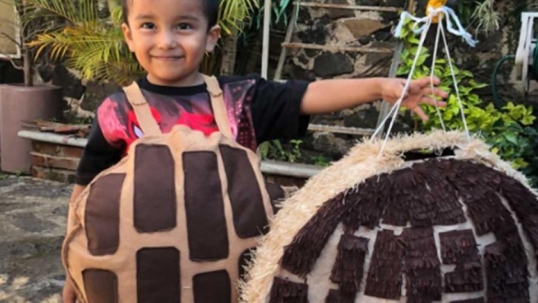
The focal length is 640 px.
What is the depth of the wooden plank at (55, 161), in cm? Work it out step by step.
Edge pixels: (31, 158), (78, 165)
True size ≈ 32.1 cm
Size in pixels = √((78 − 31)² + (165 − 158)²) = 48 px
Depth = focal length × true size ÷ size in pixels = 640 × 32.1 ÷ 48 = 428.0 cm
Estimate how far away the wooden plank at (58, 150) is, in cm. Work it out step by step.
Edge pixels: (31, 145), (82, 152)
True size ≈ 34.5 cm
Size in pixels = √((82 − 31)² + (152 − 145)²) = 51 px
Depth = focal length × true size ÷ size in pixels = 640 × 34.5 ÷ 51 = 432.9 cm
